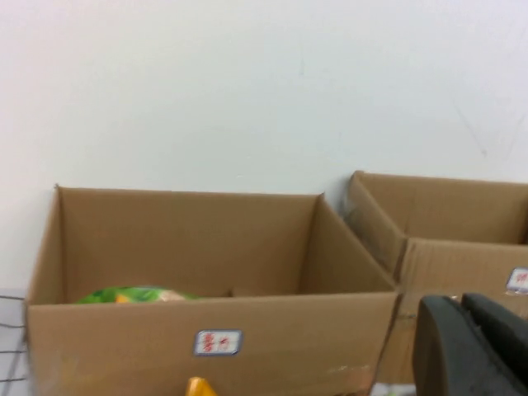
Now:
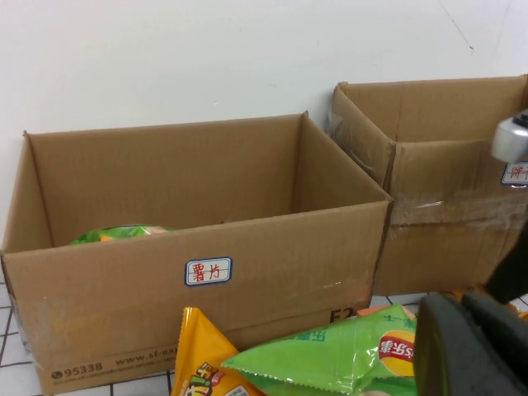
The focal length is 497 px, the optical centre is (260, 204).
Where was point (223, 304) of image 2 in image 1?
[226, 377]
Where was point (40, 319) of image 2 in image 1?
[50, 372]
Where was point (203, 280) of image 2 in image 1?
[211, 350]
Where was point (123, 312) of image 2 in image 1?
[130, 374]
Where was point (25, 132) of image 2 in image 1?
[56, 185]
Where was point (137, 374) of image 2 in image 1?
out of view
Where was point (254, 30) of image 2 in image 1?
[283, 117]
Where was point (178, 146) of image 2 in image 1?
[199, 214]
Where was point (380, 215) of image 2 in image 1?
[388, 306]
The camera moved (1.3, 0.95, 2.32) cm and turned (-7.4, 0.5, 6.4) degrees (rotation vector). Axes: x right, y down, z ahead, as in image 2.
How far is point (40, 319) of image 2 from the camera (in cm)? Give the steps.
In image 1: (50, 372)
Lens distortion: small
Corrected for the turn = (50, 372) rotated by (7.4, -0.5, -6.4) degrees = (69, 325)
Parallax in x = 69 - 40 = 29 px
Pixels from centre = 69 - 260 = -191 px
Depth = (focal length * move right - pixels from centre * move ahead) / parallax = (497 * 1.3 - (-191) * 2.32) / 29 = (646.1 - (-443.12)) / 29 = 1089.22 / 29 = 37.6 cm
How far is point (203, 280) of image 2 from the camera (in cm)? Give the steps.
In image 1: (211, 350)
Lens distortion: small
Corrected for the turn = (211, 350) rotated by (7.4, -0.5, -6.4) degrees = (221, 287)
Parallax in x = 221 - 203 = 18 px
Pixels from centre = 221 - 260 = -39 px
Depth = (focal length * move right - pixels from centre * move ahead) / parallax = (497 * 1.3 - (-39) * 2.32) / 18 = (646.1 - (-90.48)) / 18 = 736.58 / 18 = 40.9 cm
